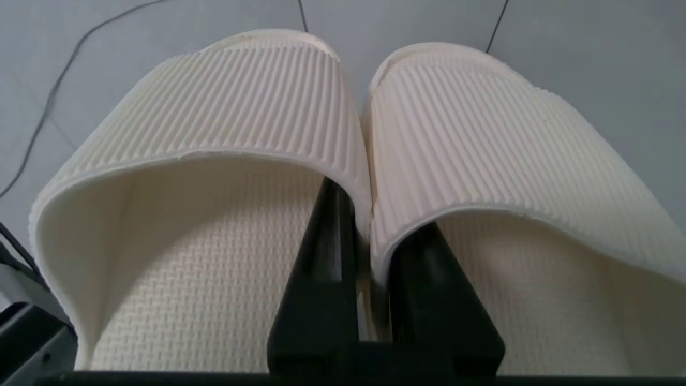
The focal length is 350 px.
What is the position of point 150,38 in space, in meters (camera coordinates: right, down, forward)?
(-0.476, -0.389, 0.883)

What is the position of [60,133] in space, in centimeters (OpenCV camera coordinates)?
(-65.6, -13.8, 82.3)

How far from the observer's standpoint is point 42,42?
93.5 centimetres

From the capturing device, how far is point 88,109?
827mm

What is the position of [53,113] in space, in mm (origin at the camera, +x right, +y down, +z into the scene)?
(-691, -191, 845)

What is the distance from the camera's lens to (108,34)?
0.908m

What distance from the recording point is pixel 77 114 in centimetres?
82.9

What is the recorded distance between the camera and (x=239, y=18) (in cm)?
87.2

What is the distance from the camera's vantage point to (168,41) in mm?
873

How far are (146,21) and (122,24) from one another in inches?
2.68

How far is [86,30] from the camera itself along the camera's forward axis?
3.037ft

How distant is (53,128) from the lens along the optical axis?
0.833 metres

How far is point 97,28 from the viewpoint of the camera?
92.4 cm
